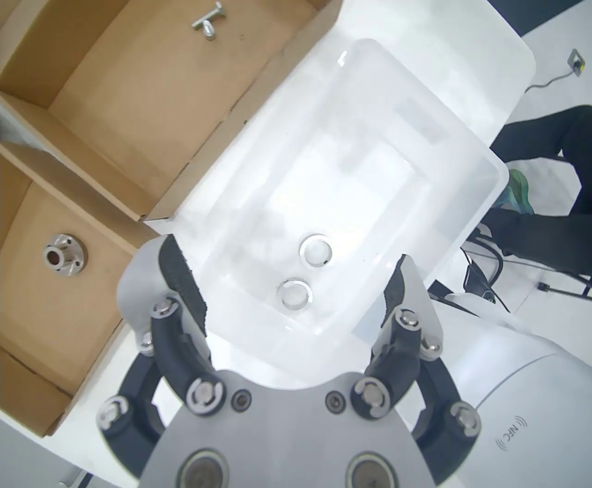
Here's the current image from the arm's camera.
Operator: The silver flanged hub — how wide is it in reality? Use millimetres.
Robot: 54 millimetres.
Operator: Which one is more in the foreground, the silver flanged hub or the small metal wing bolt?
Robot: The small metal wing bolt.
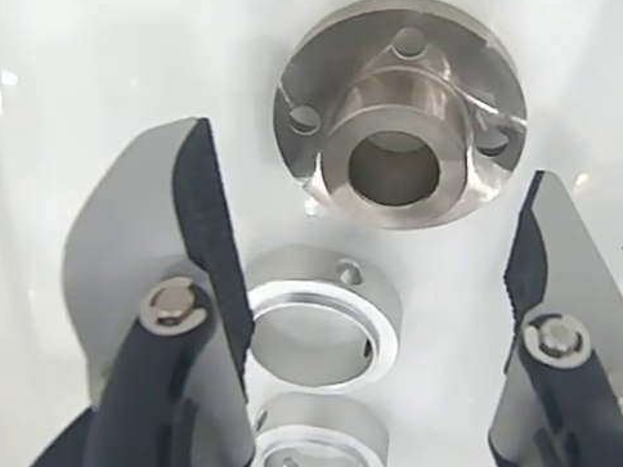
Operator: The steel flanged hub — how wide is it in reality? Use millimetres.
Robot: 51 millimetres.
